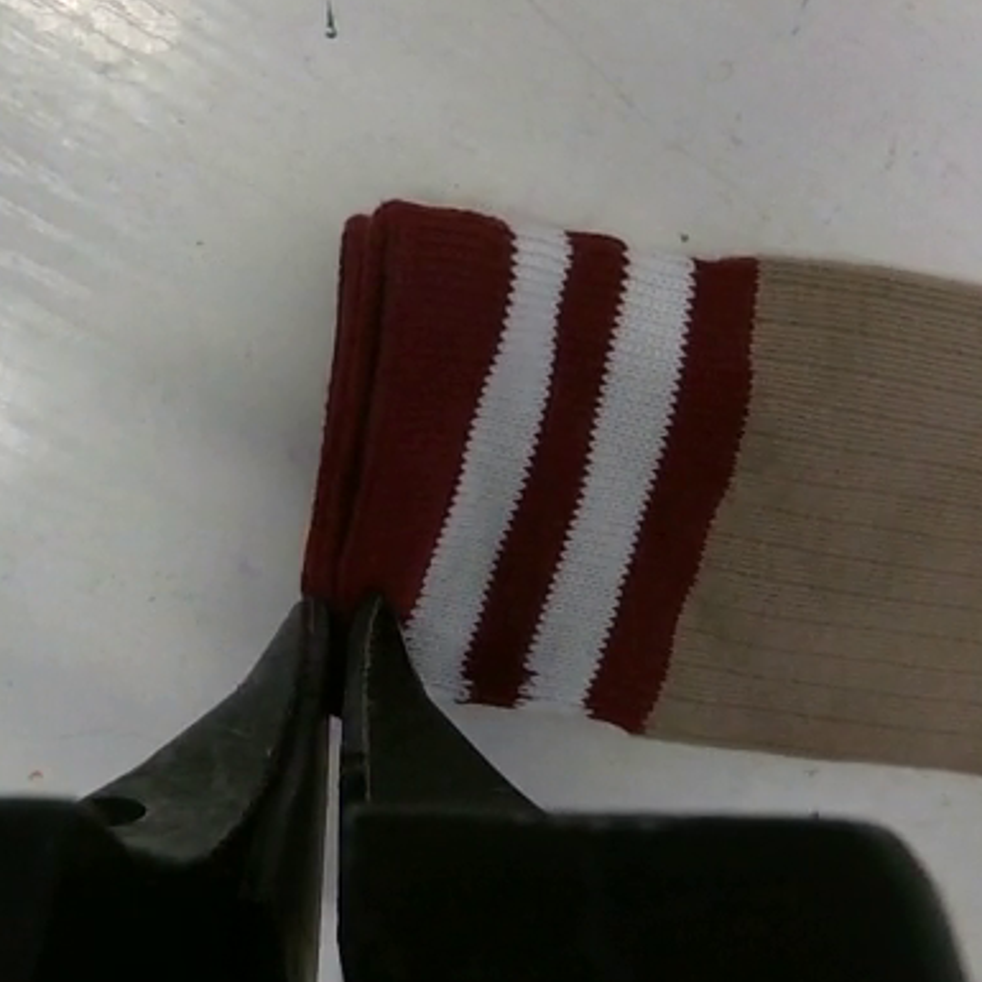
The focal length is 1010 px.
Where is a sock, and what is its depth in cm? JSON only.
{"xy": [804, 508], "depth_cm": 15.7}
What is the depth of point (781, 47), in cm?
14.1
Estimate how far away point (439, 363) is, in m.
0.140
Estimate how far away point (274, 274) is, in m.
0.139
